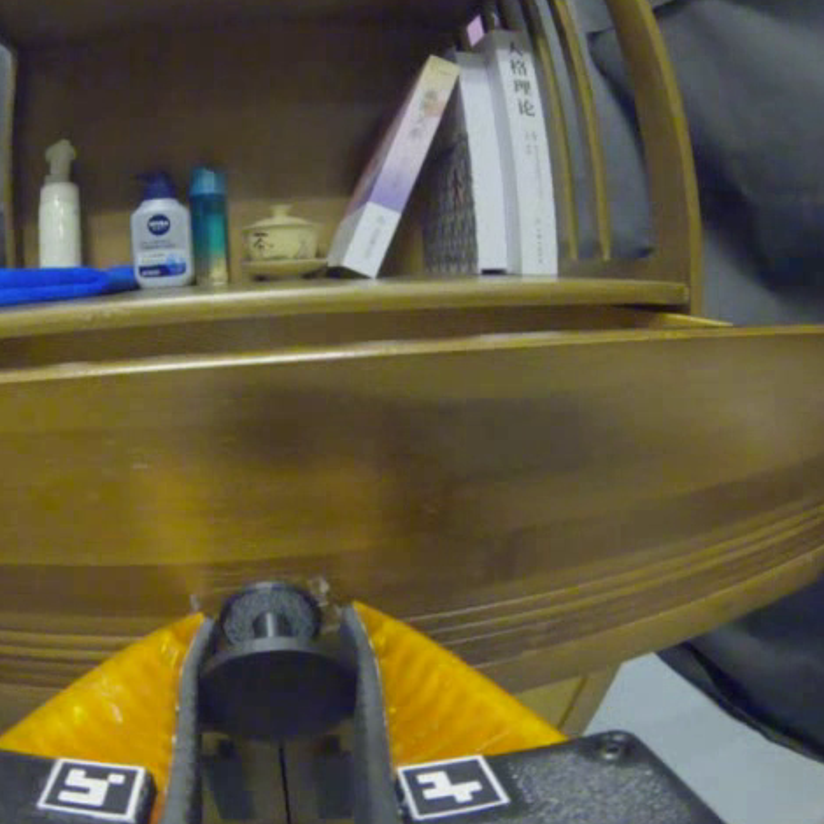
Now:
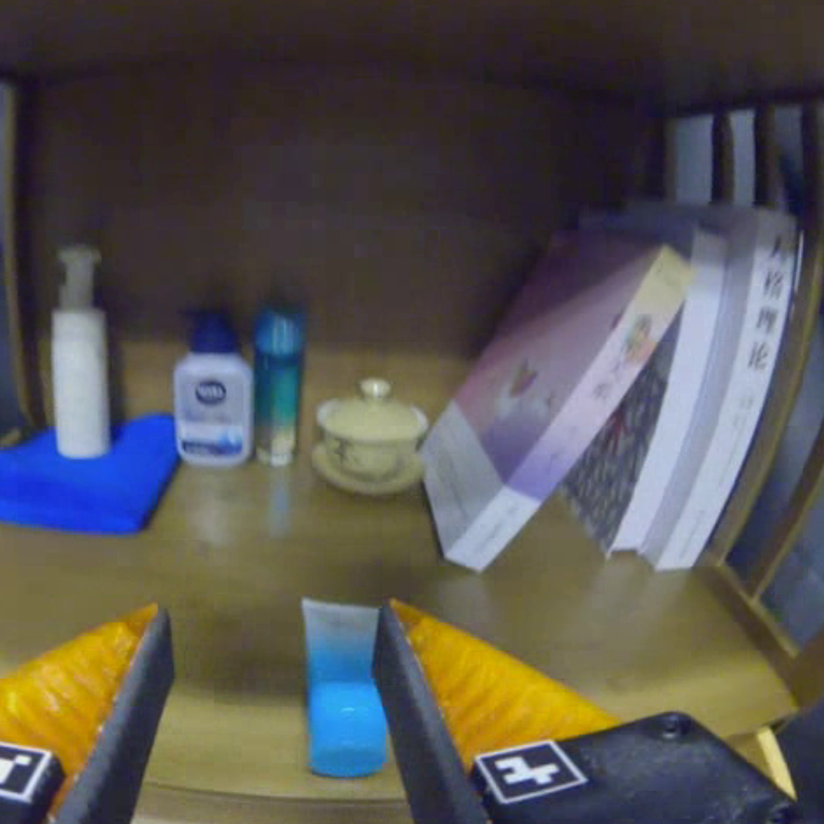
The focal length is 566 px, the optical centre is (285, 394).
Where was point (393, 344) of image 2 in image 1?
[293, 189]
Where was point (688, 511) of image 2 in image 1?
[524, 220]
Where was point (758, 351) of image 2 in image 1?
[524, 105]
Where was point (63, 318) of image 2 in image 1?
[48, 189]
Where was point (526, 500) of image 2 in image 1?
[388, 211]
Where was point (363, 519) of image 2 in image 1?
[283, 282]
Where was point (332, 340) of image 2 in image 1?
[247, 192]
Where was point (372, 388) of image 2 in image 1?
[279, 209]
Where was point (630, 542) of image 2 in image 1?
[494, 259]
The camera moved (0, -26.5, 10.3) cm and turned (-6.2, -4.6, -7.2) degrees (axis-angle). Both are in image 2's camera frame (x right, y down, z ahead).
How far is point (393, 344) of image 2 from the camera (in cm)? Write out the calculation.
In image 1: (293, 189)
Lens distortion: too large to triangulate
Estimated depth ≈ 44.2 cm
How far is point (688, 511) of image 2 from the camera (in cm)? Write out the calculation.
In image 1: (524, 220)
Lens distortion: too large to triangulate
Estimated depth ≈ 28.0 cm
